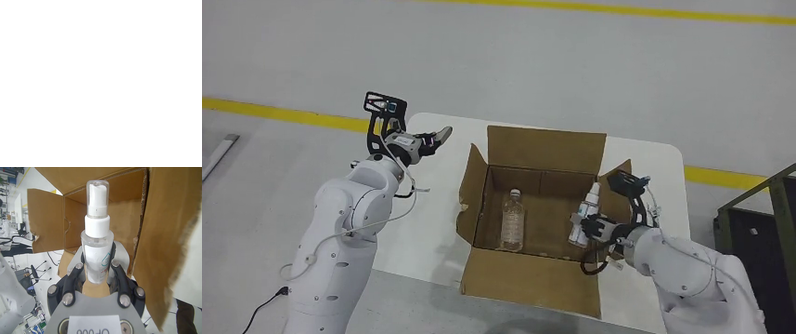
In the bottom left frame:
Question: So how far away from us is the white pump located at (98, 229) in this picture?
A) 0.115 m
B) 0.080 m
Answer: B) 0.080 m

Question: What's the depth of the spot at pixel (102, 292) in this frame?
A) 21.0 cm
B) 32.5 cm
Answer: A) 21.0 cm

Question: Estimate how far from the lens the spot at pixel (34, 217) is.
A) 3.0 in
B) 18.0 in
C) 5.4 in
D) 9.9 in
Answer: D) 9.9 in

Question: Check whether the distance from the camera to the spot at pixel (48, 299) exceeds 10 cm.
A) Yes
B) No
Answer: B) No

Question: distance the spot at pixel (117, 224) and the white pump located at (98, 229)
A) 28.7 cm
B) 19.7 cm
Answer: A) 28.7 cm

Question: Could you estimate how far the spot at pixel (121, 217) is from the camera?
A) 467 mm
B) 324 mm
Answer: B) 324 mm

